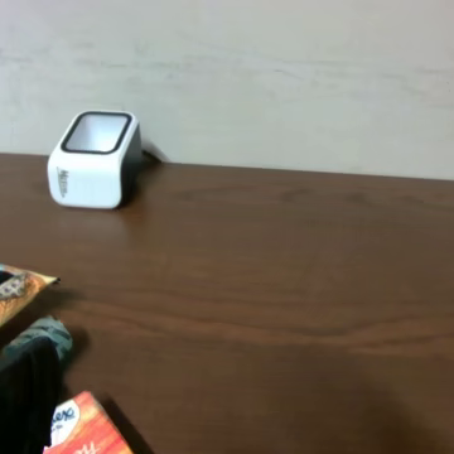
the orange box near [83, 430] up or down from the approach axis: Down.
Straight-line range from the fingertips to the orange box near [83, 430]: 17.7cm.
